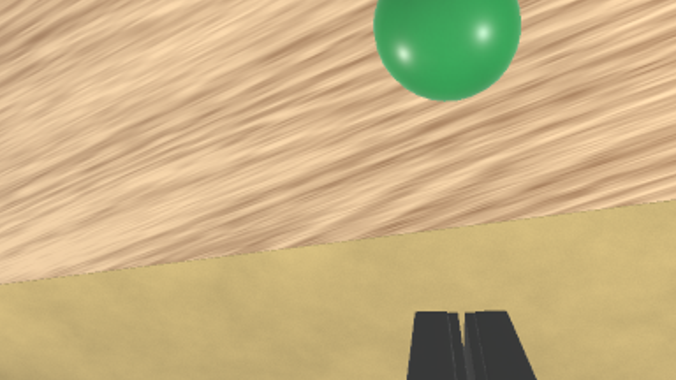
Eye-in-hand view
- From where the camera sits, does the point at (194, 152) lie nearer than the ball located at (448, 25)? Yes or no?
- No
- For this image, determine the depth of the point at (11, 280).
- 0.343 metres
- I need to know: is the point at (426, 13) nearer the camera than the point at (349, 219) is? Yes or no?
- Yes
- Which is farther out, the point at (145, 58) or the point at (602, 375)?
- The point at (602, 375)
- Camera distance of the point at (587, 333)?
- 0.294 metres
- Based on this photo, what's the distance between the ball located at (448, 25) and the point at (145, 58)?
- 0.121 metres
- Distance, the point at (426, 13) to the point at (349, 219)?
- 0.120 metres
